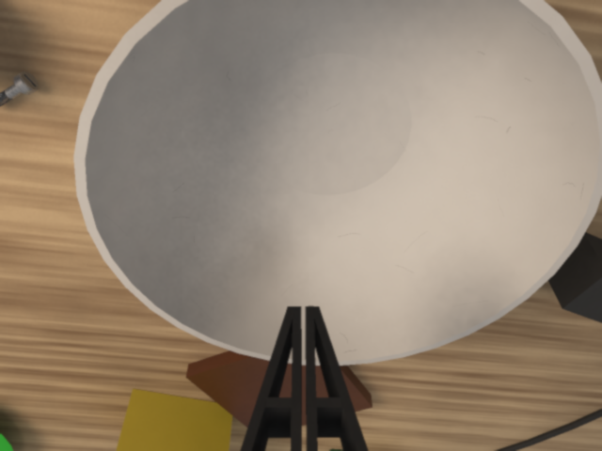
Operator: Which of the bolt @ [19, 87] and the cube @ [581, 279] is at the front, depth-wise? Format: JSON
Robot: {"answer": "bolt"}
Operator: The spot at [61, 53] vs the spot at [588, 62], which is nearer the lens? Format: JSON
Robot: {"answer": "spot at [588, 62]"}
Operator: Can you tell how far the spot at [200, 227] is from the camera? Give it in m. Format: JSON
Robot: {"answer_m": 0.204}
